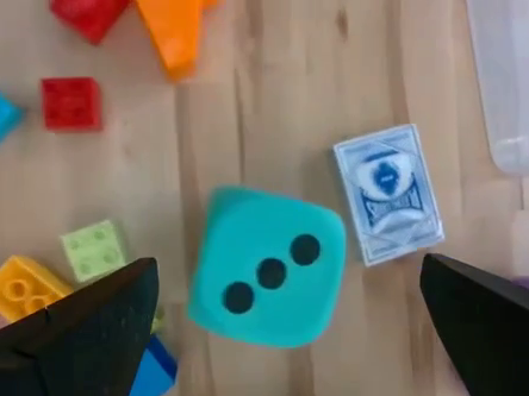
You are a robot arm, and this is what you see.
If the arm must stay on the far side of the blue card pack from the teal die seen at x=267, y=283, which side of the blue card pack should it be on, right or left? right
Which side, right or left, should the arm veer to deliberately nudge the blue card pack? right
